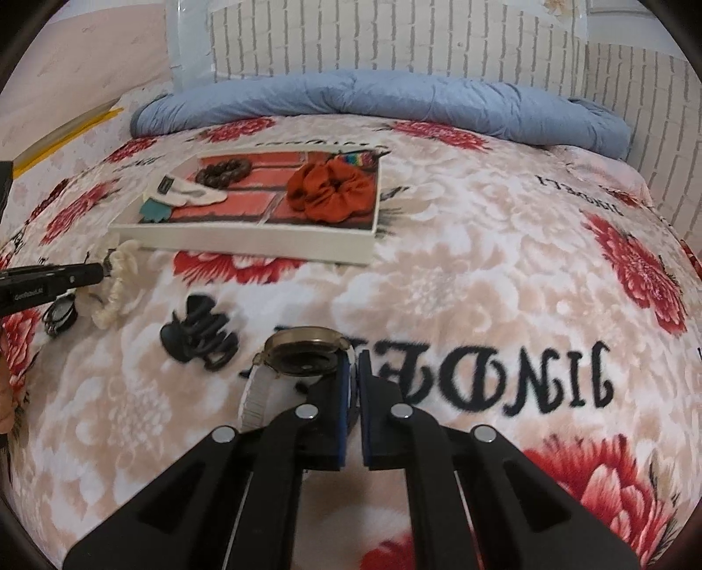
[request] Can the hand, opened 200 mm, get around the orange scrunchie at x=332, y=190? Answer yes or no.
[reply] yes
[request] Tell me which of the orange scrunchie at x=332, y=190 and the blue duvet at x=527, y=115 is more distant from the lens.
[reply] the blue duvet
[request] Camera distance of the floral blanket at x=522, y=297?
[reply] approx. 20.0 cm
